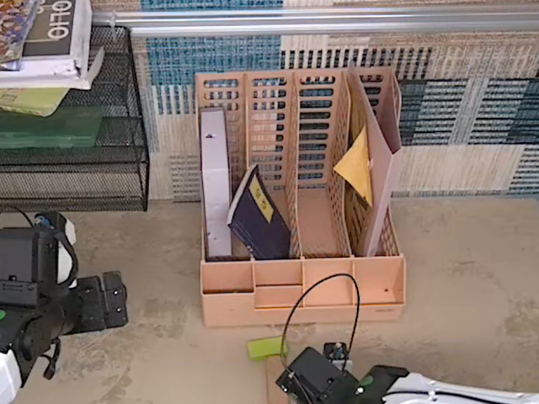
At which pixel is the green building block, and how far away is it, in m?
(259, 345), 1.034 m
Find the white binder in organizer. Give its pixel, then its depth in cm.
(212, 121), 106.5 cm
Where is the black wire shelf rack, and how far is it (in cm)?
(86, 146), 95.5 cm
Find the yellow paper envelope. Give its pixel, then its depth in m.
(353, 167), 0.924 m
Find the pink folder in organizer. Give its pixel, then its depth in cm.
(383, 91), 108.8 cm
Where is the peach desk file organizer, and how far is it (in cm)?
(297, 215), 119.1 cm
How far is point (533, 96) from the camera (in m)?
1.101
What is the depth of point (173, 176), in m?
1.217
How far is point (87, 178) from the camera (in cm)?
121.2
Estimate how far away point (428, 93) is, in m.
1.098
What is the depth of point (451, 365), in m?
1.010
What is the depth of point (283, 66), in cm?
104.7
